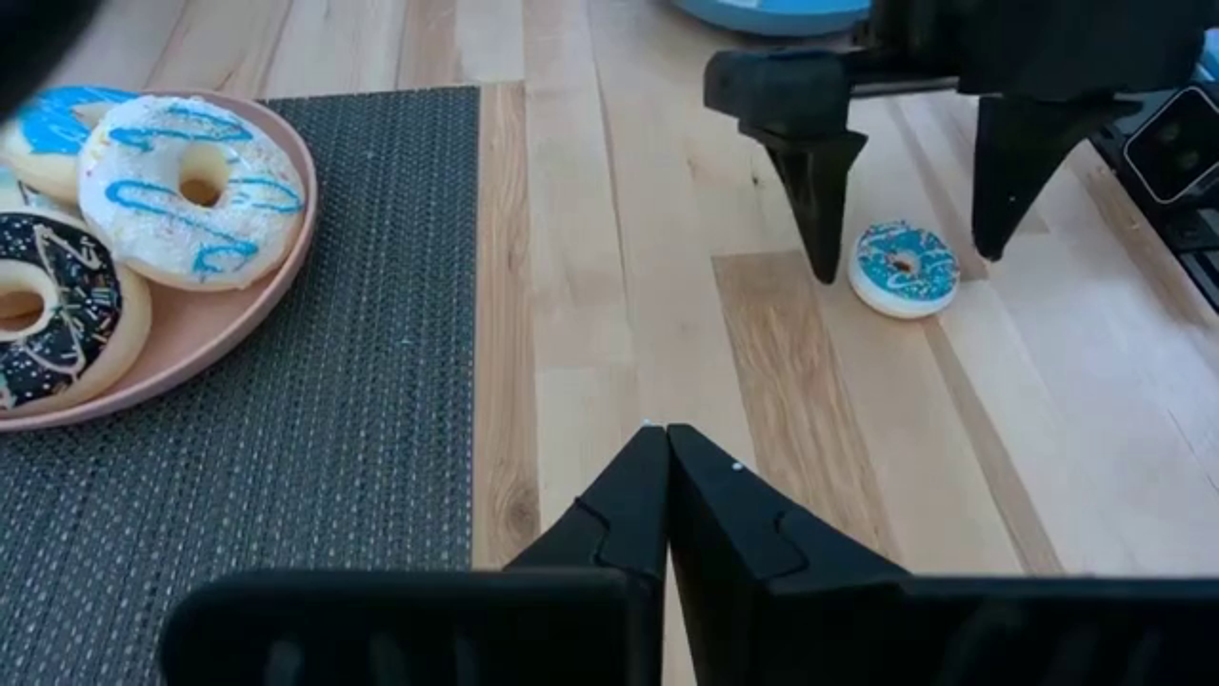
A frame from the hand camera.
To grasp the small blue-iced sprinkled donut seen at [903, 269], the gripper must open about 0.046 m.
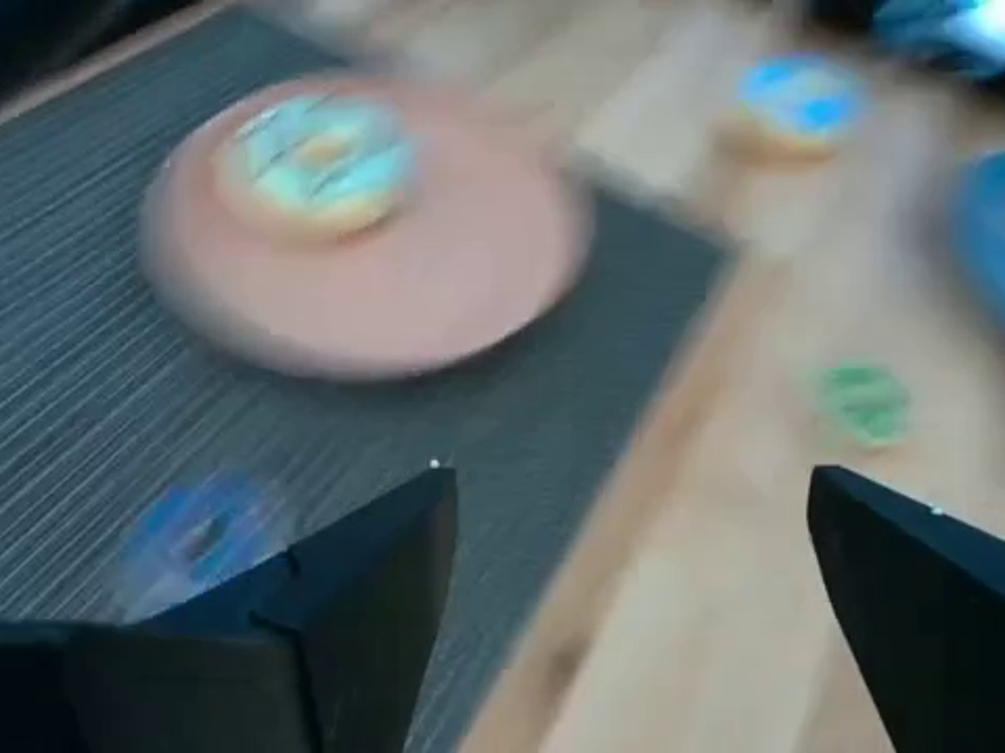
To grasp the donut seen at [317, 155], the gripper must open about 0.094 m.
